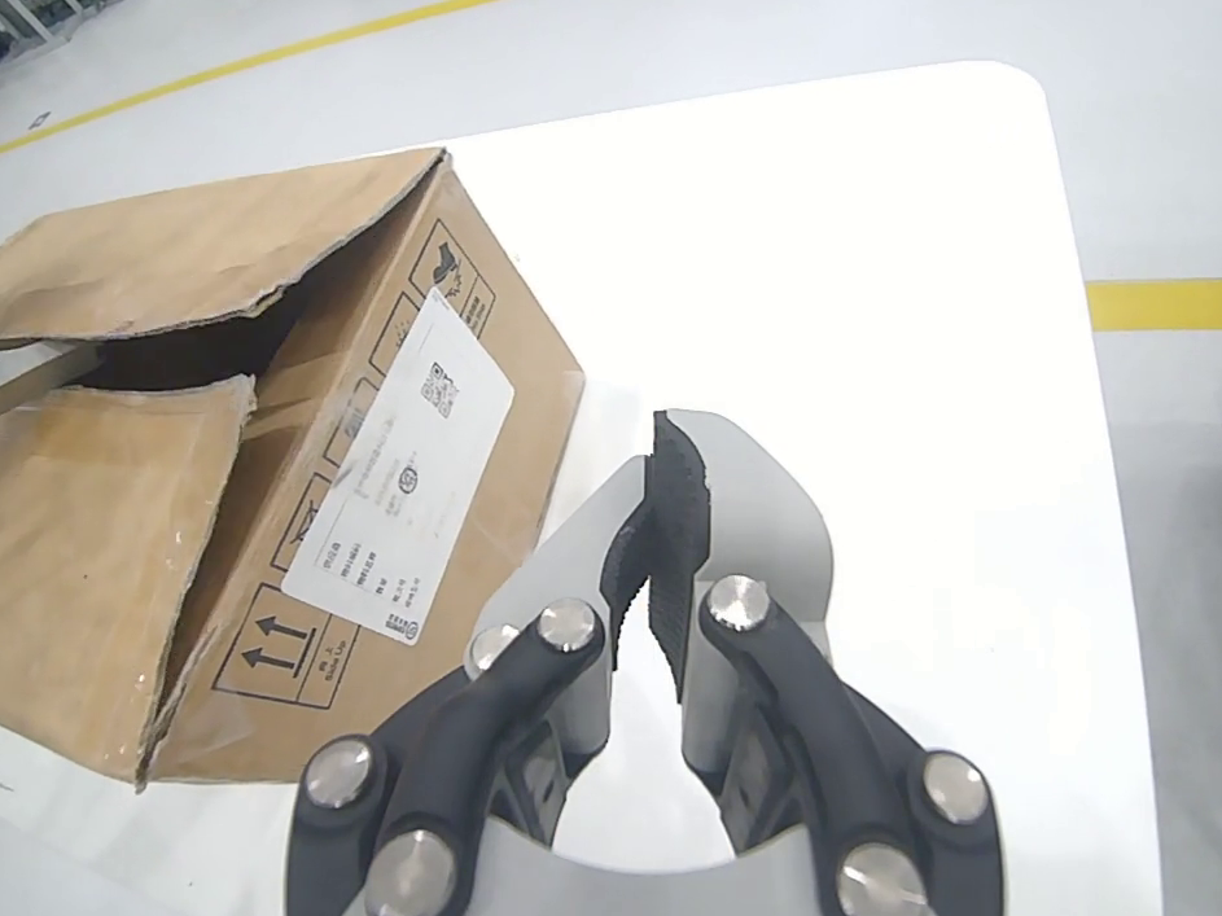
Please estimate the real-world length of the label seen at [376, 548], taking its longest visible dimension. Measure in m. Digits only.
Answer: 0.126
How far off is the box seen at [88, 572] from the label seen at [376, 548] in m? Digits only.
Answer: 0.085
